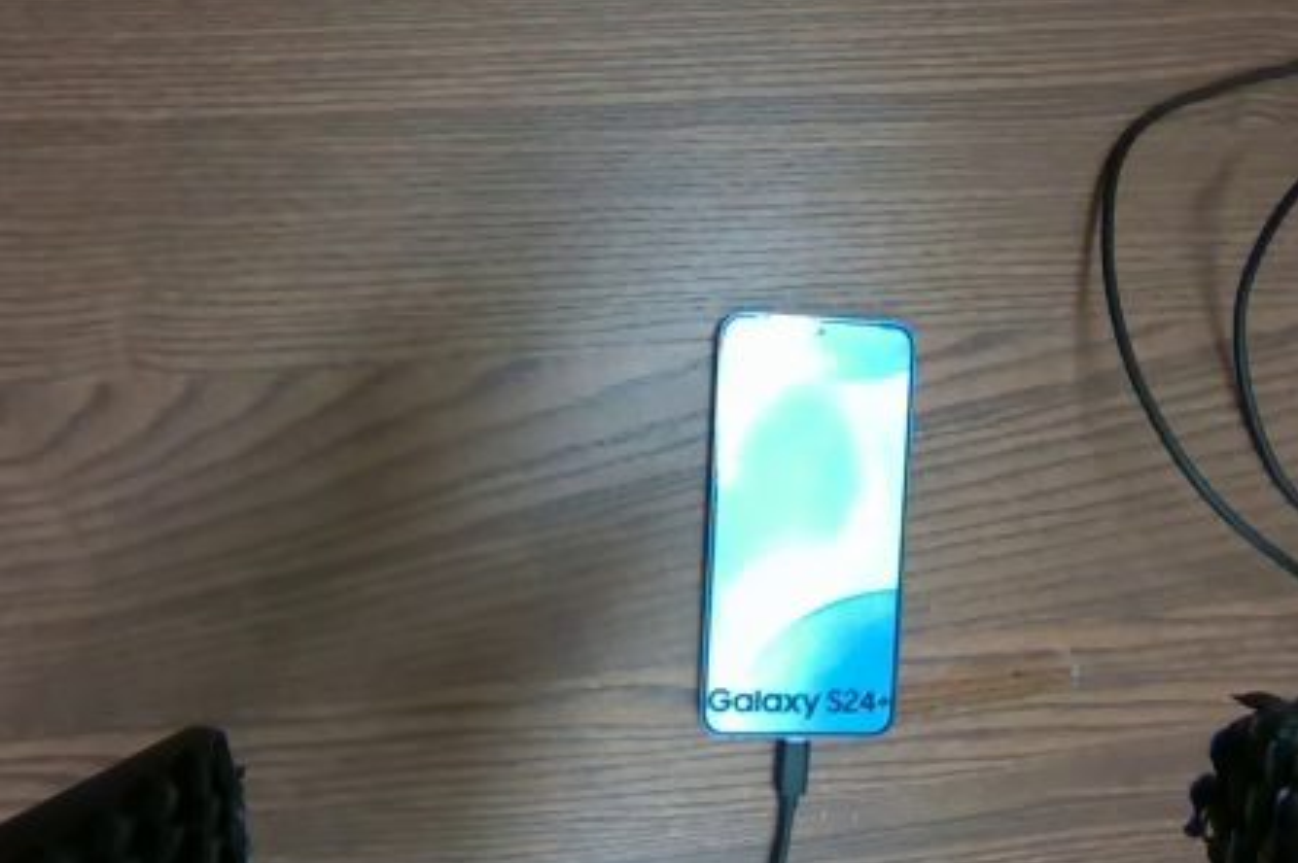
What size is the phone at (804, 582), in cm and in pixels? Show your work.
Actual span ~ 15.6 cm
Opposite edges: (796, 735), (818, 318)
Span in the image = sqrt((818 - 796)**2 + (735 - 318)**2) = 418 px
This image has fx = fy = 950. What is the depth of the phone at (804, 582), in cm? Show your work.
Distance from the camera = focal length * actual span / span in the image = 950 * 15.6 / 418 = 35.5 cm
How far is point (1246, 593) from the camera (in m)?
0.393
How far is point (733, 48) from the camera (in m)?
0.353
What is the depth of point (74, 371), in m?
0.323
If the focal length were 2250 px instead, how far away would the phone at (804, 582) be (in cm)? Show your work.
Distance from the camera = focal length * actual span / span in the image = 2250 * 15.6 / 418 = 84.0 cm
